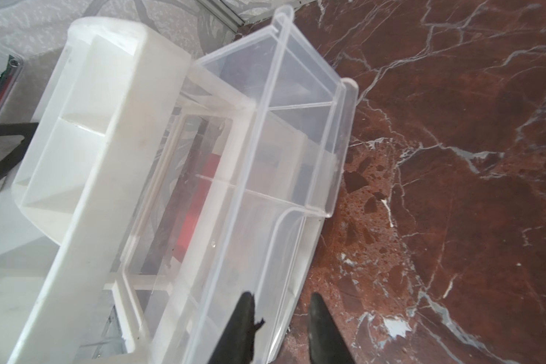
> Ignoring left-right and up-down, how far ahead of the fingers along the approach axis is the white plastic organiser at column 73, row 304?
3.1cm ahead.
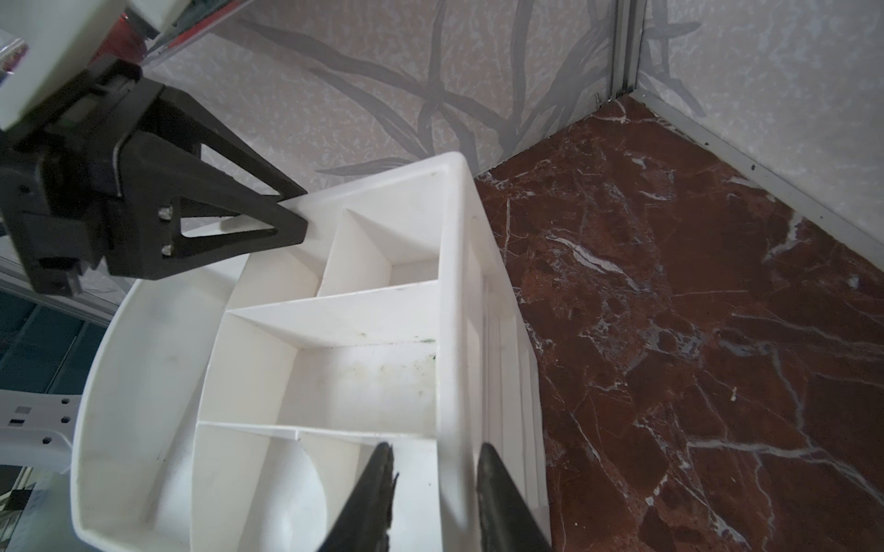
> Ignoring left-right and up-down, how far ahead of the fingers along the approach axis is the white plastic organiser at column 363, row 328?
7.3cm ahead.
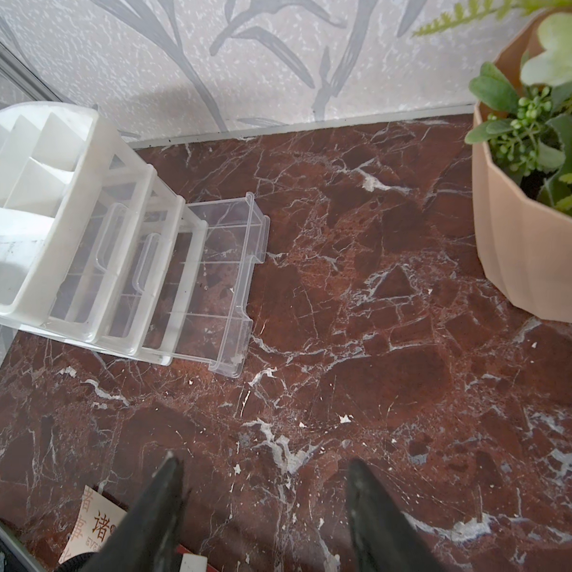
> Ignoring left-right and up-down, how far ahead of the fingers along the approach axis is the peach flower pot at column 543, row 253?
13.6cm ahead.
